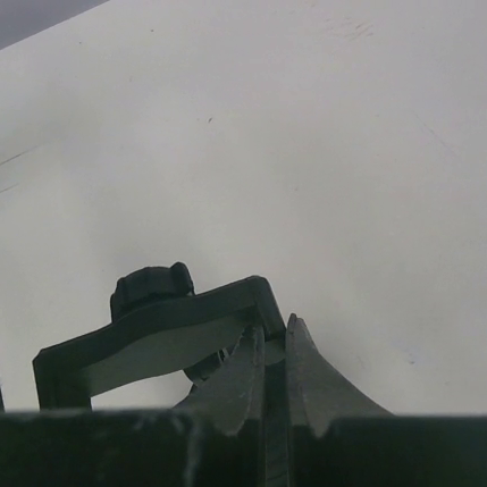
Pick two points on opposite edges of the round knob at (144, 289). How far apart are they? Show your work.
Real span ≈ 2.7 cm
Opposite edges: (111, 300), (188, 275)
Apparent span = √((188 − 111)² + (300 − 275)²) = 81 px
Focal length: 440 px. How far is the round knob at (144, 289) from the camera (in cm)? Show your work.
Depth = focal length × real span ÷ apparent span = 440 × 2.7 ÷ 81 = 14.7 cm
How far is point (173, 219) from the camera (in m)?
0.418
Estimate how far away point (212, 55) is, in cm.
52.2
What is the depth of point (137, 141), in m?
0.473
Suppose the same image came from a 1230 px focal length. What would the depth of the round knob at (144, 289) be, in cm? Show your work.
Depth = focal length × real span ÷ apparent span = 1230 × 2.7 ÷ 81 = 41.0 cm
